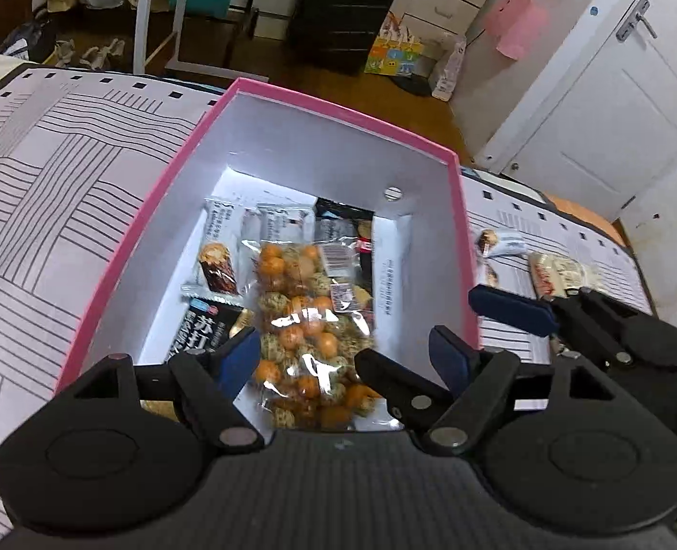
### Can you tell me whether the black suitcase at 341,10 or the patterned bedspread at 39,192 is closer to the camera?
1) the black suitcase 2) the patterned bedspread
2)

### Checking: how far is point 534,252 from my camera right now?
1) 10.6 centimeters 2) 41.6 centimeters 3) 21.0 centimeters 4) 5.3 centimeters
2)

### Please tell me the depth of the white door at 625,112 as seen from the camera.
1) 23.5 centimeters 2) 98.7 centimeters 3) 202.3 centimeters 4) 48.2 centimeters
2)

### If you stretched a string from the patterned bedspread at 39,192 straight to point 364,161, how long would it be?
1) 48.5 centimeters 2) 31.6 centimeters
2)

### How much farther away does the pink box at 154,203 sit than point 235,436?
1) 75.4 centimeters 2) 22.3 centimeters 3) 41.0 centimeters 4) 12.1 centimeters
4)

